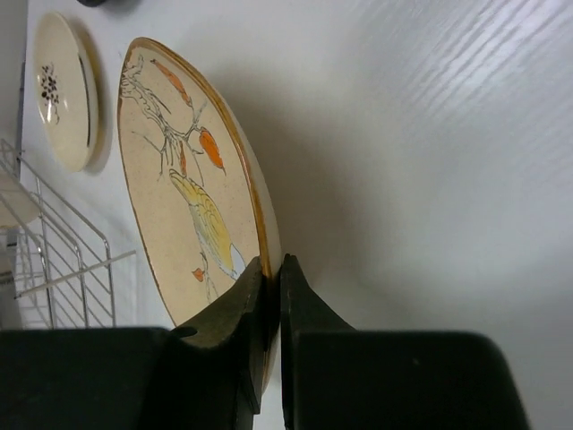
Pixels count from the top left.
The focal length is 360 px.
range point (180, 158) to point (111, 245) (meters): 0.243
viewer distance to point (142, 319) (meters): 0.372
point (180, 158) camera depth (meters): 0.202
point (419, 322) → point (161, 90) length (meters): 0.172
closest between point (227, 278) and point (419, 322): point (419, 322)
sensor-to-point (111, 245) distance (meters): 0.393
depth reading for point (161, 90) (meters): 0.185
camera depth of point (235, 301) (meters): 0.094
